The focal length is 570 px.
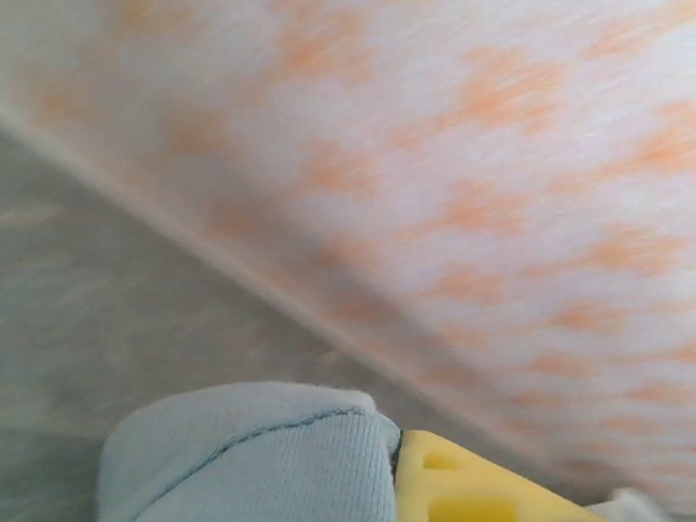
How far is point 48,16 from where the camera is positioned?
32.4 cm

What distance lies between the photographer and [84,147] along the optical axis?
1.350 ft

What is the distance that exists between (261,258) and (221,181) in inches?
3.72

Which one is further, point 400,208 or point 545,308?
point 545,308

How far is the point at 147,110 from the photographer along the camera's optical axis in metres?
0.37

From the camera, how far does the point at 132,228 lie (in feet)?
1.43

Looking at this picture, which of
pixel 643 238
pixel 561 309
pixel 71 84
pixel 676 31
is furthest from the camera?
pixel 561 309

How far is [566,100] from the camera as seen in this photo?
26.7 cm

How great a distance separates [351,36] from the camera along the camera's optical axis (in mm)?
275

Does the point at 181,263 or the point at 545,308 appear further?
the point at 181,263

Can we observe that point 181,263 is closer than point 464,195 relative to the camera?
No

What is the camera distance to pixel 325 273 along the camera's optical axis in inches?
18.80

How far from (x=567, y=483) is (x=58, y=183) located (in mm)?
723

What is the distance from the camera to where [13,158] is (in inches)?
15.43

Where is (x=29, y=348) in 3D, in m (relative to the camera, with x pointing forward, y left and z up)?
(0.376, 0.203, -0.056)

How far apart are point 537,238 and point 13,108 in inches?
14.06

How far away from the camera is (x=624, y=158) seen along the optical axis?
28.6 cm

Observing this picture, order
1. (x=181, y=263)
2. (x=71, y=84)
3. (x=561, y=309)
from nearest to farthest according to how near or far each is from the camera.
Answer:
(x=71, y=84)
(x=561, y=309)
(x=181, y=263)

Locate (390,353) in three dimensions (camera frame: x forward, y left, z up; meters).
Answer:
(0.571, -0.043, -0.092)

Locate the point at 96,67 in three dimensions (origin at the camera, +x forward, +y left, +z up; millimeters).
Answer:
(347, 150, 116)

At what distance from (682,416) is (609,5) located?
443 millimetres

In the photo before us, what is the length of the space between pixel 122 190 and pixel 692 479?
2.271ft

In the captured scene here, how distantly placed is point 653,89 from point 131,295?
0.36m
